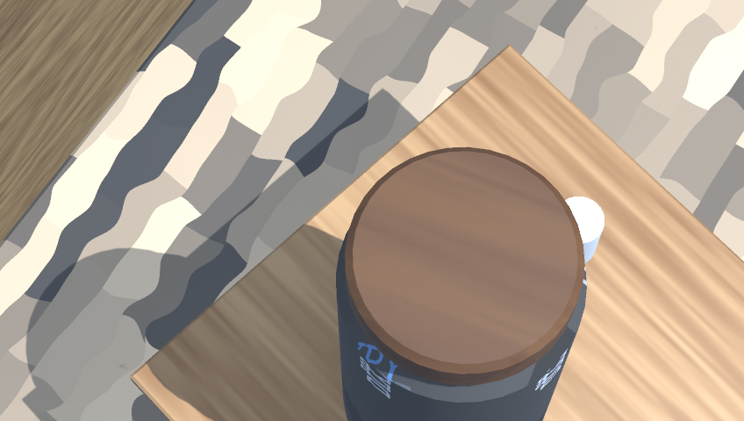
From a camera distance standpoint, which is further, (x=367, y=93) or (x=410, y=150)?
(x=367, y=93)

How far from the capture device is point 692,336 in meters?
0.568

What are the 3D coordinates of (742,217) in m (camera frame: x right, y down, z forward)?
(0.151, 0.003, 0.701)

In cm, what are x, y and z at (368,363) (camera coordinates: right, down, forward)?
(-0.1, 4.0, 44.5)

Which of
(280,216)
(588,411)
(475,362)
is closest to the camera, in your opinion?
(475,362)

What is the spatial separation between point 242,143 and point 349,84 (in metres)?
0.051

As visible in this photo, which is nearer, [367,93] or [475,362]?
[475,362]

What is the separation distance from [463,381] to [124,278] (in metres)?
0.289

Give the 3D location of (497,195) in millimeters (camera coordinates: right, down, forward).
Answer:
(32, -4, 438)

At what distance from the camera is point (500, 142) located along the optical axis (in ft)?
1.945

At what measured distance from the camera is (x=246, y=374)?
56.4 centimetres

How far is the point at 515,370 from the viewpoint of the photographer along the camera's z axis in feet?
1.413

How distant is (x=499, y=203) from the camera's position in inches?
17.20

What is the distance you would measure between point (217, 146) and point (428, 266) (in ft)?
0.965

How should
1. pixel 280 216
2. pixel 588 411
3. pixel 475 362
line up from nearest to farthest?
pixel 475 362, pixel 588 411, pixel 280 216

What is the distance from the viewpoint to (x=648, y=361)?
1.855 ft

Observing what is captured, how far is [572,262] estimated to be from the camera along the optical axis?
431 mm

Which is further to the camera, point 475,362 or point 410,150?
point 410,150

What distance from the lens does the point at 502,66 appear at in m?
0.603

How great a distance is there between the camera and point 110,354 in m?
0.680

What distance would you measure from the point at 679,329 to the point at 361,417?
0.122m

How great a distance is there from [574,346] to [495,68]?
0.338 ft

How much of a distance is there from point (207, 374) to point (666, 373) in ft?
0.492
